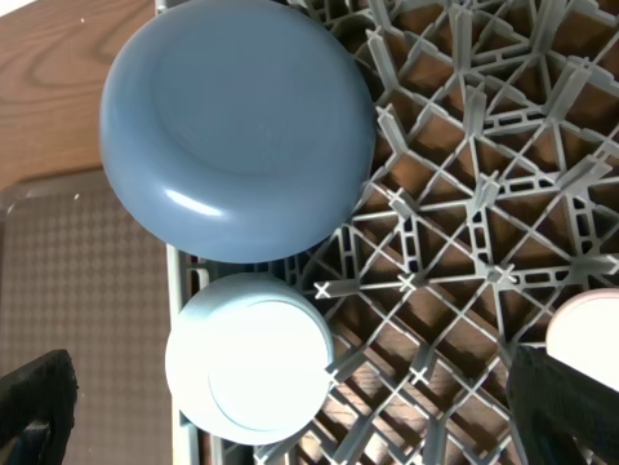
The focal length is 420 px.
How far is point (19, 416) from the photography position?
66 millimetres

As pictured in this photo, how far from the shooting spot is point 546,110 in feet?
0.967

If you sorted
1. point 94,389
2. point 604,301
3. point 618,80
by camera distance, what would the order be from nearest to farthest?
point 604,301 < point 618,80 < point 94,389

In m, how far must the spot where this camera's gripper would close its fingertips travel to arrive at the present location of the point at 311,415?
0.198

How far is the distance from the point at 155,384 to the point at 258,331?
0.661ft

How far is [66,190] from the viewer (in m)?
0.468

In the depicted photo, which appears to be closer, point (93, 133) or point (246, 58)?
point (246, 58)

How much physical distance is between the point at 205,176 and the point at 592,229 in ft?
0.842

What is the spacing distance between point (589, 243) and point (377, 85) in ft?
0.645

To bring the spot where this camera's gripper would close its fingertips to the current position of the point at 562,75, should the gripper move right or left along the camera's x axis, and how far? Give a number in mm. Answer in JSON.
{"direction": "right", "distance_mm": 149}

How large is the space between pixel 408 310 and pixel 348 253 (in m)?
0.065

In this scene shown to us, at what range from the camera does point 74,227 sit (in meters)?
0.461

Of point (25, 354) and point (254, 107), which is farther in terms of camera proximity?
point (25, 354)

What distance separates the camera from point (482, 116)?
0.899 ft

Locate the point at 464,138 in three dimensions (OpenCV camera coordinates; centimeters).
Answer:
(11.7, -7.0, 31.7)

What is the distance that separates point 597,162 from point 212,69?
226 millimetres

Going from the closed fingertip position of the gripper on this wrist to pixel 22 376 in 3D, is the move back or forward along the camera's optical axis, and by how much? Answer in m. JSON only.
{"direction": "back", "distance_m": 0.026}

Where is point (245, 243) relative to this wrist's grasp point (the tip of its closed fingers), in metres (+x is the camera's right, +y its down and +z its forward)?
(-0.037, -0.028, 0.166)

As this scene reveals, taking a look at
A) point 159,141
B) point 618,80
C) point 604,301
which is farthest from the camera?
point 618,80

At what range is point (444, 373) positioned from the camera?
1.058 feet

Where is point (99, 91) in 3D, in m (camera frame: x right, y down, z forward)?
(-0.241, -0.162, 0.469)

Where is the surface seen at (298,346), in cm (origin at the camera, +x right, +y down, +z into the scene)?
(-0.7, 7.5, 27.5)

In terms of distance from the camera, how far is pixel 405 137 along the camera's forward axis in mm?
332

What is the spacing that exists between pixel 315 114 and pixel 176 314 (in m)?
0.166

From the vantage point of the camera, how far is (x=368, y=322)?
34.1cm

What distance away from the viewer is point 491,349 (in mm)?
309

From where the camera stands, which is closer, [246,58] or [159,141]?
[159,141]
